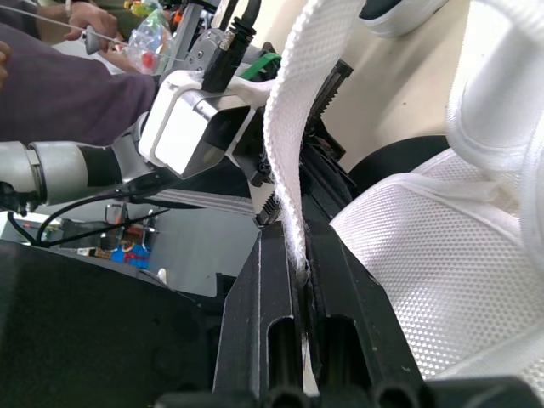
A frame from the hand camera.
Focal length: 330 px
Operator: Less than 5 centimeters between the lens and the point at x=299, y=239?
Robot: No.
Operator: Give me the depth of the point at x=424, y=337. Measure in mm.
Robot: 105 millimeters.
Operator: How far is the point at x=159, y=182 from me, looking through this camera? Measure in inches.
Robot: 13.5 inches.
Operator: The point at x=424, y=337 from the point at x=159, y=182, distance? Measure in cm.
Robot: 29.7 centimeters.
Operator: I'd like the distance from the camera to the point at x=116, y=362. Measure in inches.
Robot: 9.7 inches.
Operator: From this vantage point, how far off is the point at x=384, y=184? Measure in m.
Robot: 0.148 meters.
